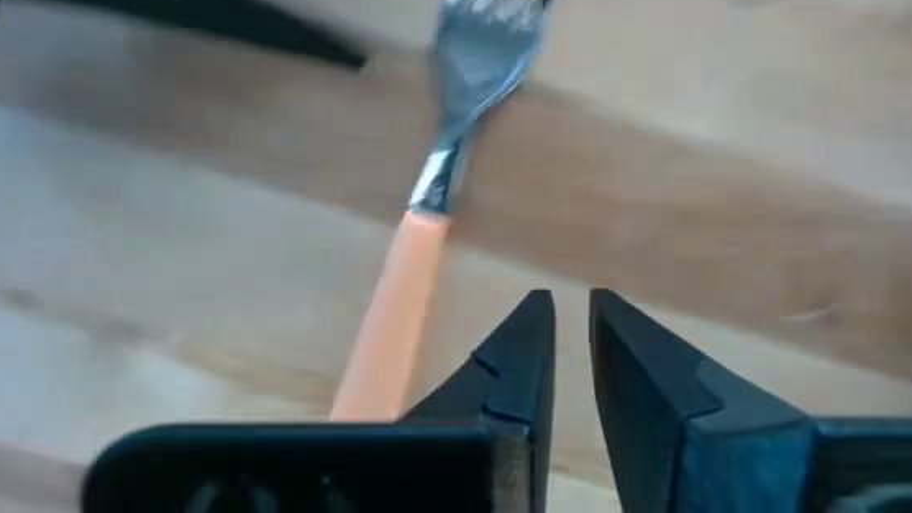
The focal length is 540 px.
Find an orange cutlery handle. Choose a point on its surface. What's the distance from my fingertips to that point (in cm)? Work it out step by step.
Where the fingertips would meet: at (578, 311), depth ~ 10.9 cm
Orange cutlery handle: at (379, 372), depth ~ 14.0 cm
Forward = object depth - fingertip depth = 14.0 - 10.9 = 3.1 cm
Right of the fingertips ~ -4.9 cm
Down from the fingertips ~ 2.2 cm
Total distance = sqrt(forward**2 + right**2 + down**2) = sqrt(3.1**2 + (-4.9)**2 + 2.2**2) = 6.2 cm
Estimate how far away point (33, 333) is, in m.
0.136
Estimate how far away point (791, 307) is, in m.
0.144
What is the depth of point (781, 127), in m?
0.135
